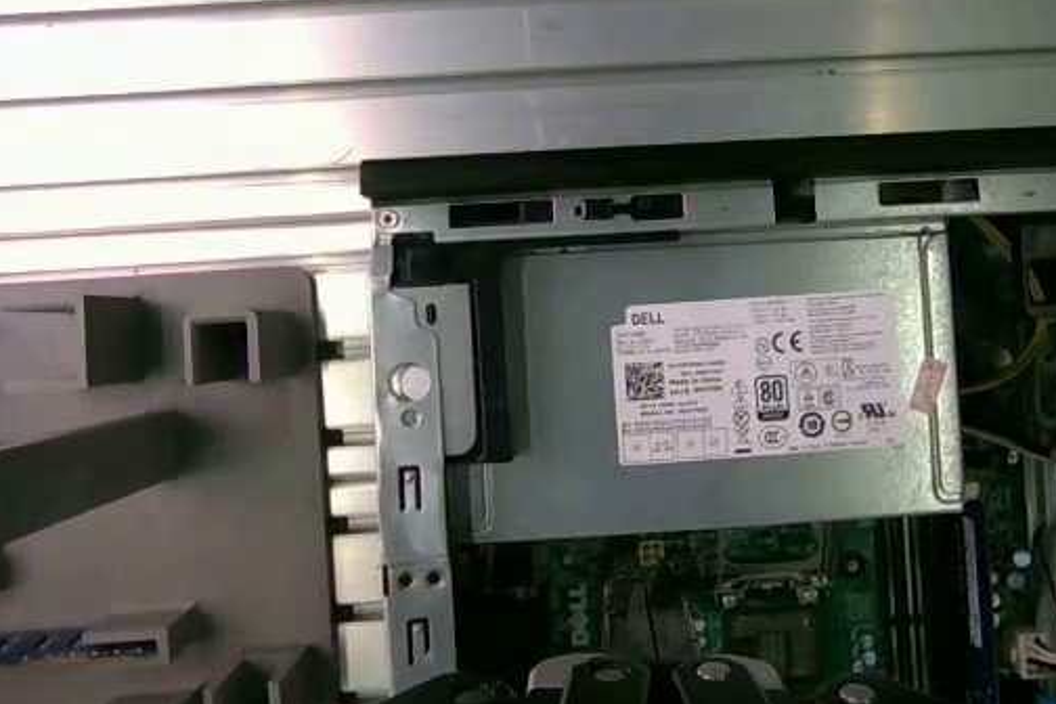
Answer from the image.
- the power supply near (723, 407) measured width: 3.1 inches
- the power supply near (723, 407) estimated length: 4.7 inches
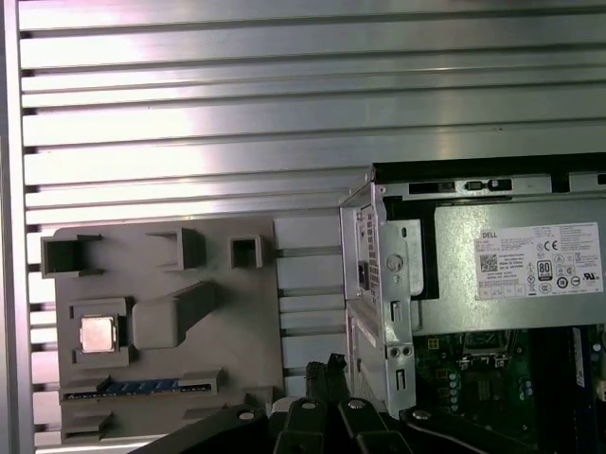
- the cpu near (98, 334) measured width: 1.3 inches
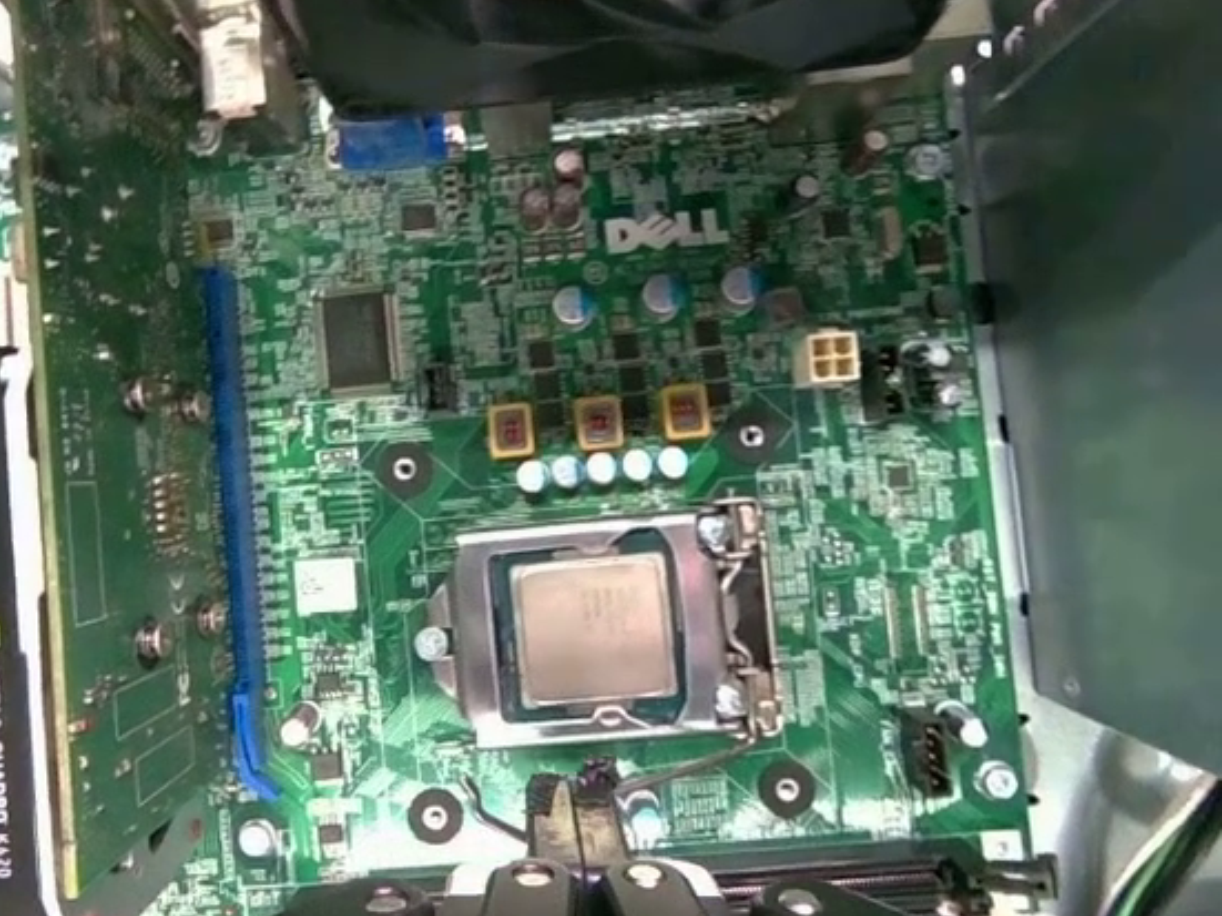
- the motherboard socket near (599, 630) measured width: 1.8 inches
